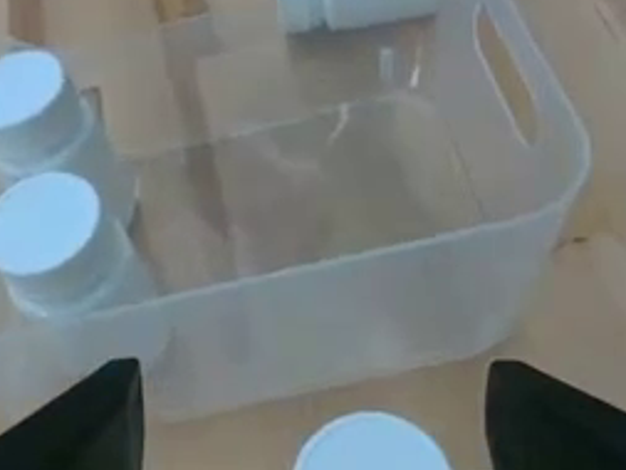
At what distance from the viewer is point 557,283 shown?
0.286 m

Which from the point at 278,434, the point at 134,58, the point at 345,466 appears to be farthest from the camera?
the point at 134,58

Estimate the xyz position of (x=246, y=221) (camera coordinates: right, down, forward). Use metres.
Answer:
(-0.027, -0.005, 0.315)

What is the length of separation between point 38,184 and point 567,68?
225mm

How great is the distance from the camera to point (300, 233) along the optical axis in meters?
0.308

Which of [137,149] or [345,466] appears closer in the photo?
[345,466]

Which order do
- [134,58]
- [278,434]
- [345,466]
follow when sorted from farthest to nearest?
[134,58] → [278,434] → [345,466]

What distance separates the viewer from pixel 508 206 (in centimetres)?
30.5

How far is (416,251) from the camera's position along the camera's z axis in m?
0.206

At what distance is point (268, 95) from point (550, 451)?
11.12 inches

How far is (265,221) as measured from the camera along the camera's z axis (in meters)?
0.314

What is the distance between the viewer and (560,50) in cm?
35.2

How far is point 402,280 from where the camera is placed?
8.55 inches

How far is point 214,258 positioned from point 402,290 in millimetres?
105

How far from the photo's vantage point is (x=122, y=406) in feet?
0.291

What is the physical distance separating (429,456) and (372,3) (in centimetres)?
22.1

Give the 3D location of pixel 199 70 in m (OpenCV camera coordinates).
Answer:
(-0.053, -0.075, 0.368)

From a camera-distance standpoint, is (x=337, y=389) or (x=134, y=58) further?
(x=134, y=58)

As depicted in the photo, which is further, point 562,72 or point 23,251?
point 562,72

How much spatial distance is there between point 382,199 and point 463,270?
9.8cm

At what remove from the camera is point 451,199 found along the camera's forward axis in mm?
312

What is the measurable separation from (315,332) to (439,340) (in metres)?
0.045

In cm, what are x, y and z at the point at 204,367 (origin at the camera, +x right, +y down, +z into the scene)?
(-3.3, 3.9, 23.6)
